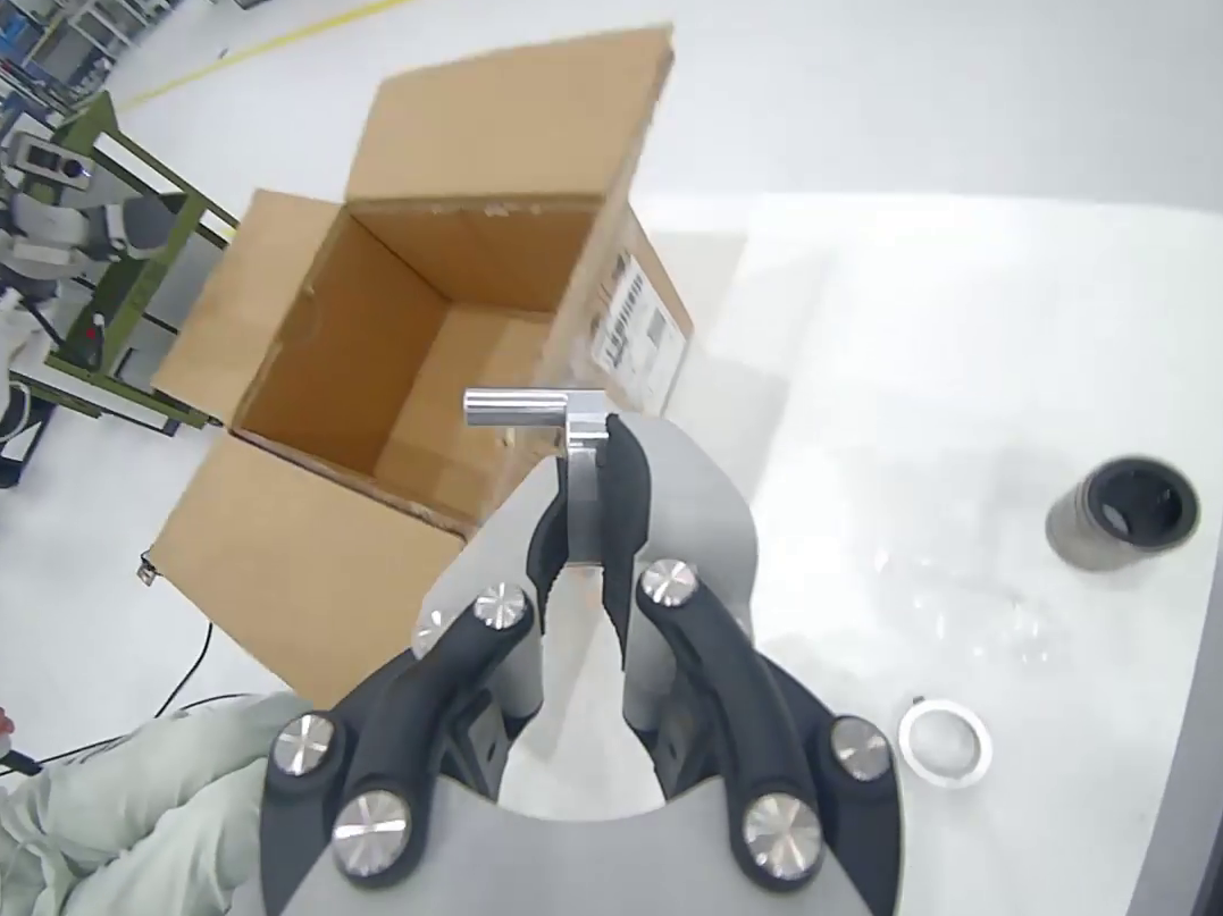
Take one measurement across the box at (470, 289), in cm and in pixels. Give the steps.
Actual size ≈ 47.7 cm
Edge pixels: (165, 575), (647, 124)
Size in pixels = √((647 − 165)² + (575 − 124)²) = 660 px
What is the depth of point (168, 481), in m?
1.913
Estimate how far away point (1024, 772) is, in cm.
28.9
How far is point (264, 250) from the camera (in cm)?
51.3
